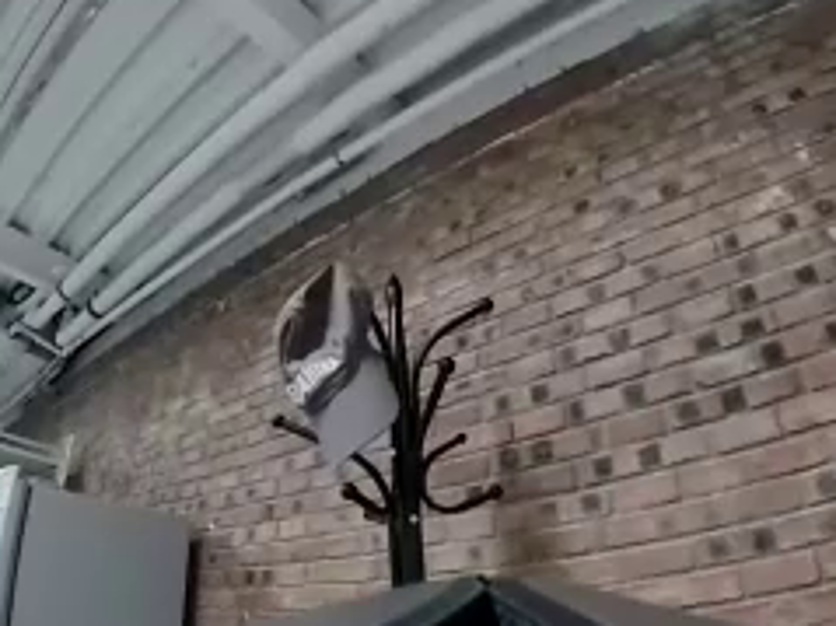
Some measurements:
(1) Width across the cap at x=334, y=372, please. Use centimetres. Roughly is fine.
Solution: 12 cm
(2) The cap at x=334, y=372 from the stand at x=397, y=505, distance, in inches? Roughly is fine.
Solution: 9 in
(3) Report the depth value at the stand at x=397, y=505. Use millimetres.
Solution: 730 mm
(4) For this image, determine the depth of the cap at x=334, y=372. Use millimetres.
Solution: 635 mm
